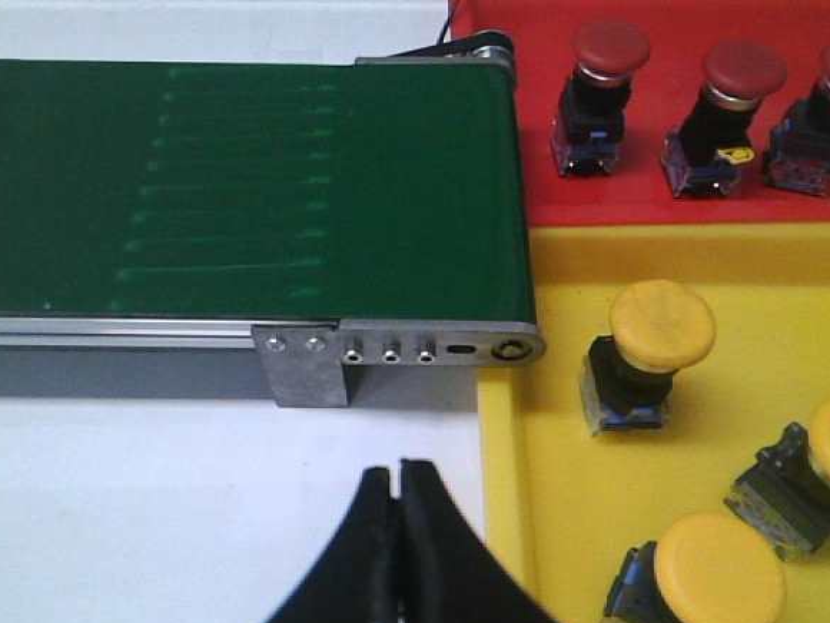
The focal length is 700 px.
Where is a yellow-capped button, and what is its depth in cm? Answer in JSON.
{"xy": [720, 579], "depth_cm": 21.3}
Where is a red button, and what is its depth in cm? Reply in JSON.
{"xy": [746, 70], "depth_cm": 33.2}
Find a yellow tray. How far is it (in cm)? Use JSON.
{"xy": [574, 497], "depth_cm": 30.4}
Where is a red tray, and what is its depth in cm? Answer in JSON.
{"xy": [653, 110], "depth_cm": 43.0}
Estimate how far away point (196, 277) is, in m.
0.281
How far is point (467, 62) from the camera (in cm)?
34.9
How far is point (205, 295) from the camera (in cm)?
27.7
